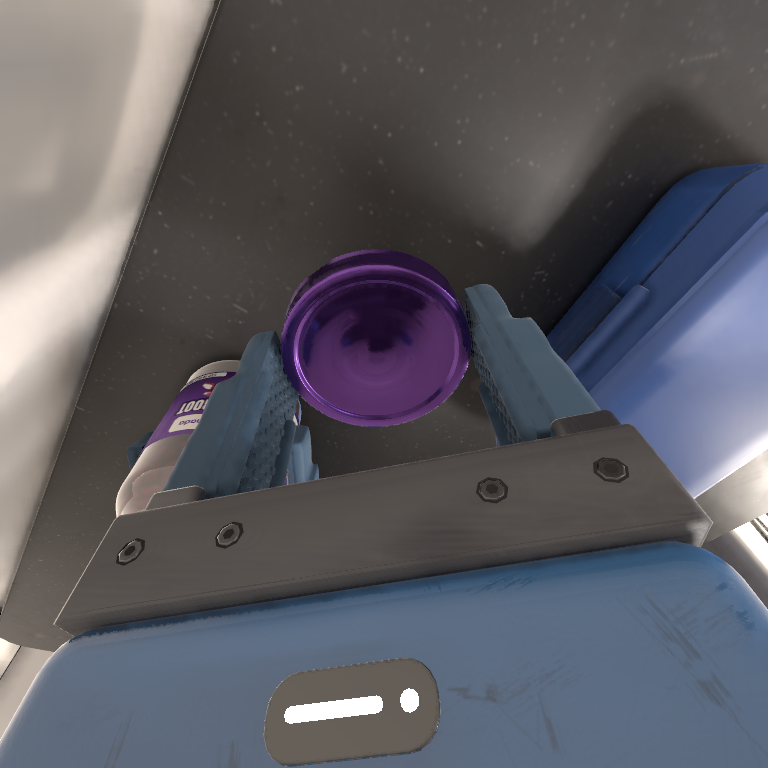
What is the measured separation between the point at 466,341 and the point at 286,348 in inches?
2.53

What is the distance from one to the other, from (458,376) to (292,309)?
0.215ft

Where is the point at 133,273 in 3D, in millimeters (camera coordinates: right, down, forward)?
(-148, -65, 231)

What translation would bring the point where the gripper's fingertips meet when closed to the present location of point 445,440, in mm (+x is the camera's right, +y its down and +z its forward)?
(54, 63, 170)

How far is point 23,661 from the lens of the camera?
1.02 meters

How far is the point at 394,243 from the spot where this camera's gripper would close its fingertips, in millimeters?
99

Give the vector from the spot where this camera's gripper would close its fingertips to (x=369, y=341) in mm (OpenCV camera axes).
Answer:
(-2, 2, -13)

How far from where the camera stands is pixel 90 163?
5.70 inches

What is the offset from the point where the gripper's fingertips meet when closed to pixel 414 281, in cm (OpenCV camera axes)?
(1.3, -1.6, -2.7)

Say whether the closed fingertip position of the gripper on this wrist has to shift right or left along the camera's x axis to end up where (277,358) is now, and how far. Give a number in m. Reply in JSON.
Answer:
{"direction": "left", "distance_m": 0.036}

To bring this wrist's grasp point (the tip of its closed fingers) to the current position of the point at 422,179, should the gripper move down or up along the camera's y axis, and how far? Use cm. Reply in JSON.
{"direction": "up", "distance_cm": 9.2}

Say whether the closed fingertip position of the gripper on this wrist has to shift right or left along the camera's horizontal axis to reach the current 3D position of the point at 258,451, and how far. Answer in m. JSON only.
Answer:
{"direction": "left", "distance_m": 0.033}

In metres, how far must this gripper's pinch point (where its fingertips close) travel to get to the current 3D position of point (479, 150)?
0.12

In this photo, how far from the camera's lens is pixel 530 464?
0.06 metres

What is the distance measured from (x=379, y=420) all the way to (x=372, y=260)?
65mm

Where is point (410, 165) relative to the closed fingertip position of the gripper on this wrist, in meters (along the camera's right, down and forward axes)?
(0.017, -0.097, 0.051)

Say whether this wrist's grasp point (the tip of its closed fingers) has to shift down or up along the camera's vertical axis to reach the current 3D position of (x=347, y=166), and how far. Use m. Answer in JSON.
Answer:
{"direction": "up", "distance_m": 0.096}

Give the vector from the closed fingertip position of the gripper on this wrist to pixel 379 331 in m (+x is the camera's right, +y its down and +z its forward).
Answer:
(0.002, -0.002, -0.015)

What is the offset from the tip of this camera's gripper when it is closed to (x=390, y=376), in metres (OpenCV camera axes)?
(0.006, 0.014, -0.004)

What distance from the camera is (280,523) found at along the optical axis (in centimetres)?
6.4
